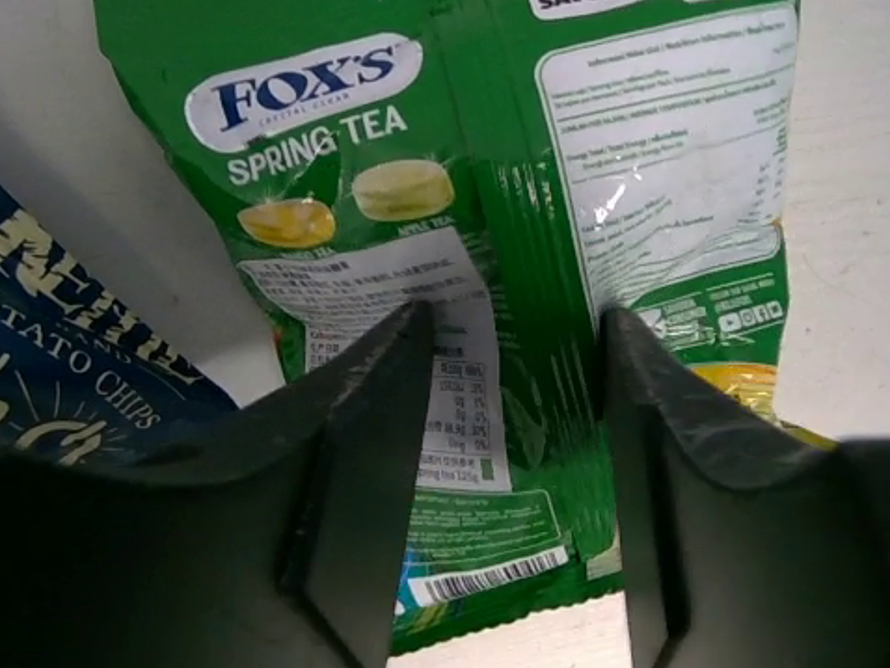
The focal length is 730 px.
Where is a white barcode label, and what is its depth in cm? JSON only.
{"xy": [451, 587], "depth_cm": 16.5}
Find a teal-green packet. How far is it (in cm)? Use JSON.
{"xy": [512, 123], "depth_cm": 12.1}
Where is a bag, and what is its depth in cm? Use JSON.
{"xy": [69, 382], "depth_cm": 12.1}
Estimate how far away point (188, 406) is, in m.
0.14
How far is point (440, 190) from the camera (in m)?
0.12
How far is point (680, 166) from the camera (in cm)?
13.1
